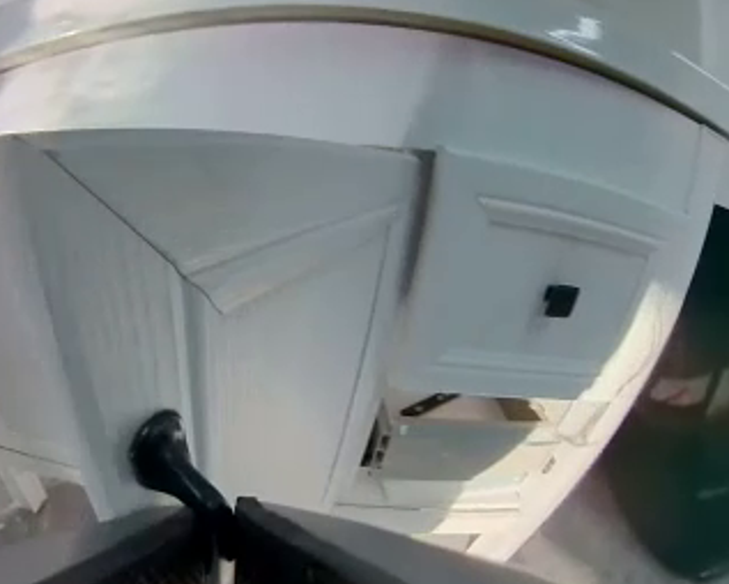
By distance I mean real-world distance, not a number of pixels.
1. Tell me how far it is between pixel (56,465) and pixel (412,323).
Just about 21.9 in.
2. whats closer to the camera pixel (123,19) or pixel (467,212)
Pixel (123,19) is nearer the lens.
3. In this picture, how far from the camera is pixel (520,224)?
It's roughly 11.7 in from the lens.
4. Estimate the distance between the camera and pixel (421,325).
Somewhere near 12.7 in.
